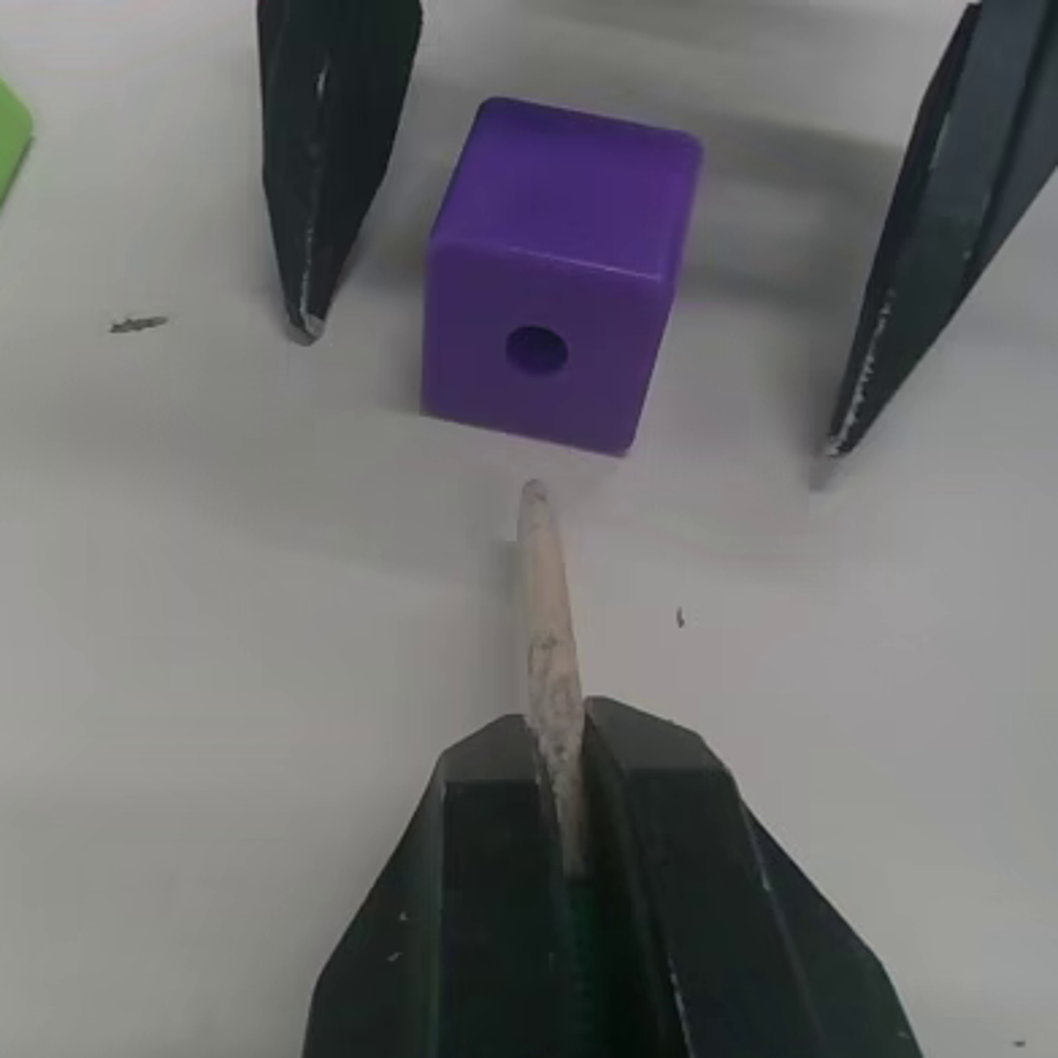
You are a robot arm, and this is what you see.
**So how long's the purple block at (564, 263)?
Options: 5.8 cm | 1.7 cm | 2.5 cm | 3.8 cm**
3.8 cm

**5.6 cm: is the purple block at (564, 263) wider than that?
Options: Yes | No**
No

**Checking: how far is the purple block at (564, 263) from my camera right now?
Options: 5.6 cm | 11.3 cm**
11.3 cm

